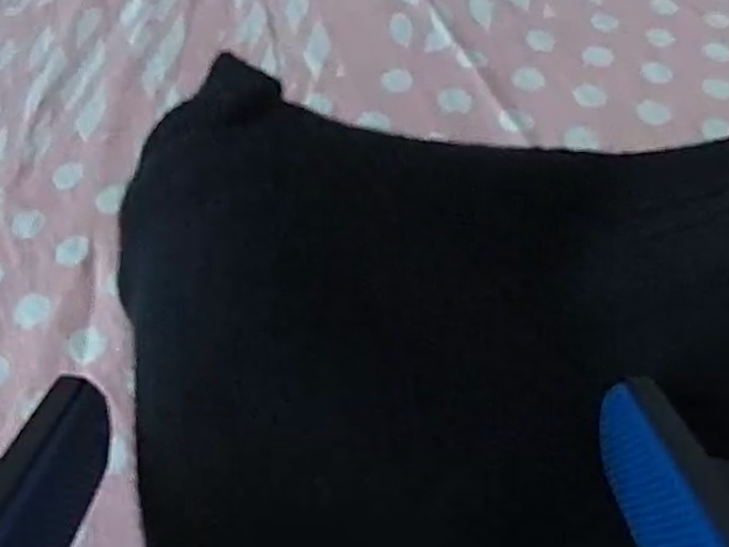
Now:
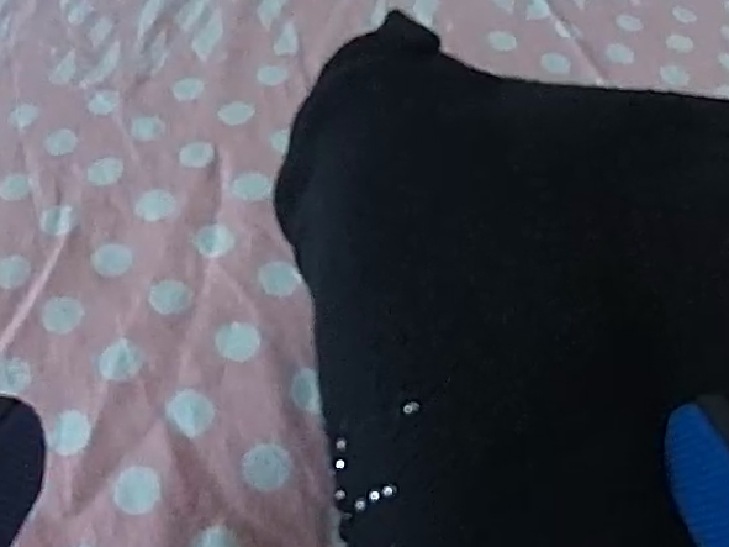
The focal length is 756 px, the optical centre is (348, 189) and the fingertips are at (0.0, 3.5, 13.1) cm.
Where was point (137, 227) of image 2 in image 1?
[14, 336]
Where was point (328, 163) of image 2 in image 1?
[152, 253]
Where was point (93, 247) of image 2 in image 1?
out of view
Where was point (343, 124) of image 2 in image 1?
[167, 211]
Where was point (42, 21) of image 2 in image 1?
out of view
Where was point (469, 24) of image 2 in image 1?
[362, 65]
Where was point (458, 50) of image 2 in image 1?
[340, 99]
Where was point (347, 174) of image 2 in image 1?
[170, 264]
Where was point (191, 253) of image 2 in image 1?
[64, 361]
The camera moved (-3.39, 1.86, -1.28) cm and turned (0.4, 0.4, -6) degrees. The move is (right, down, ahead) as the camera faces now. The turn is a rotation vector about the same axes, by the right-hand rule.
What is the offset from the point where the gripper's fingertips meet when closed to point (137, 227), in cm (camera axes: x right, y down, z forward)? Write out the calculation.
Same point in image 1: (14, 336)
Lens distortion: too large to triangulate
Depth ≈ 18.0 cm
Right of the camera ≈ -5.2 cm
Down from the camera ≈ 0.9 cm
Offset = (right, down, depth) - fingertips = (-5.2, 0.9, 18.0) - (0.0, 3.5, 13.1) = (-5.2, -2.6, 4.9) cm
Between the fingers? no
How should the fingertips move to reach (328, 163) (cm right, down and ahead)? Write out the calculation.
Same point in image 1: (152, 253)
Lens distortion: small
Corrected for the turn = (152, 253) rotated by (-0.4, -0.4, 6) degrees = (140, 237)
Parallax in x = 140 - 328 = -188 px
Pixels from centre = 140 - 348 = -208 px
Depth = (focal length * move right - pixels from centre * move ahead) / parallax = (756 * (-3.39) - (-208) * (-1.28)) / (-188) = (-2562.84 - 266.24) / (-188) = -2829.08 / (-188) = 15.0 cm
Right of the camera = (x - centre x) * depth / focal length = (328 - 348) * 15.0 / 756 = -0.4 cm
Down from the camera = (y - centre y) * depth / focal length = (163 - 189) * 15.0 / 756 = -0.5 cm
Offset = (right, down, depth) - fingertips = (-0.4, -0.5, 15.0) - (0.0, 3.5, 13.1) = (-0.4, -4.0, 1.9) cm
Between the fingers? no
